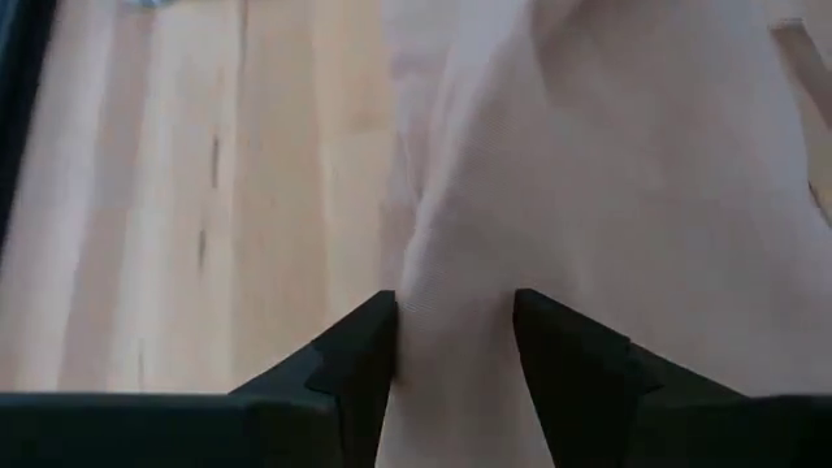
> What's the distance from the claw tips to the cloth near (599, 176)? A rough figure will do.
3 inches, roughly.
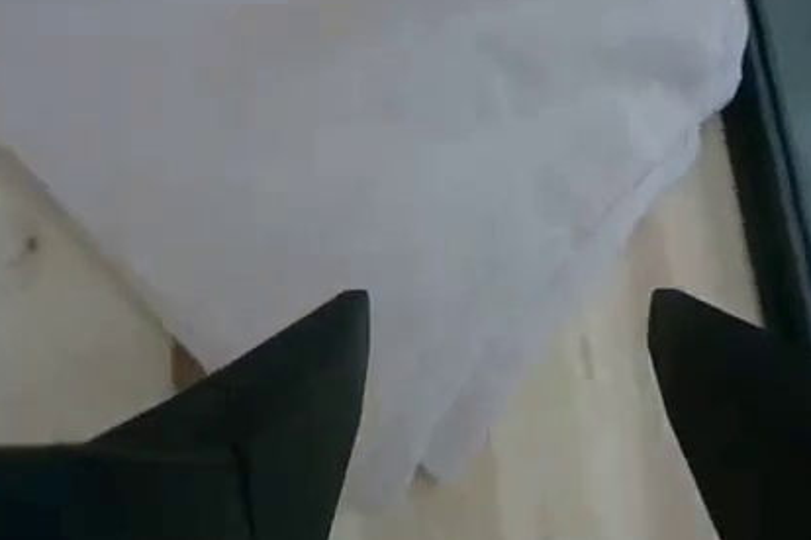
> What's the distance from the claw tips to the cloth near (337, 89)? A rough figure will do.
4 inches, roughly.
